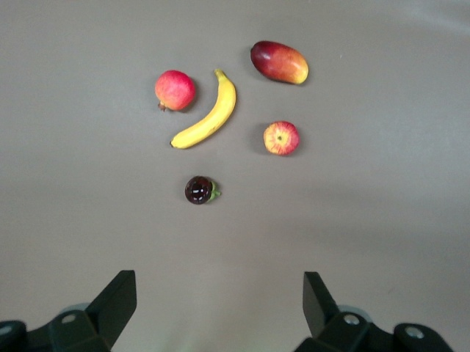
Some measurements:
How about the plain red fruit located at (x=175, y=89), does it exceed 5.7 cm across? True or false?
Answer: True.
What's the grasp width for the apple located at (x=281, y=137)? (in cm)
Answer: About 6.9 cm across.
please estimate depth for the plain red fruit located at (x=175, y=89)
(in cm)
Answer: Roughly 55.8 cm from the viewpoint.
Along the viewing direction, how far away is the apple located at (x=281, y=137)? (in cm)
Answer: About 55.6 cm.
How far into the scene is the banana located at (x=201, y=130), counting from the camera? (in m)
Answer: It's about 0.594 m away.
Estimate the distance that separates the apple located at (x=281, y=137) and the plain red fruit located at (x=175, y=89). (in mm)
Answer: Roughly 229 mm.
